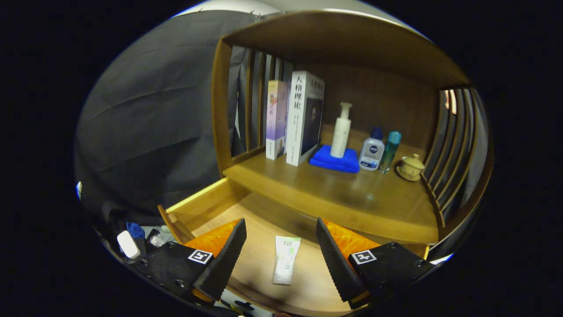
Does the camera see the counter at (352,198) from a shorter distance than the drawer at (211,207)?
yes

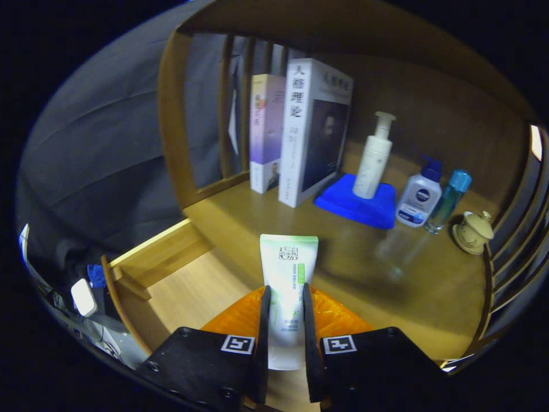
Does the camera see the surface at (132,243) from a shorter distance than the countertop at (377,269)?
no

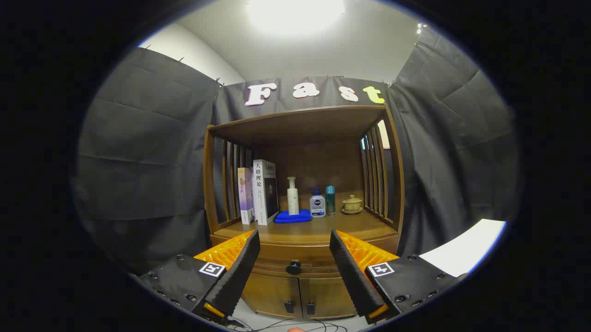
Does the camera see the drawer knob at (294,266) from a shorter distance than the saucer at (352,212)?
yes

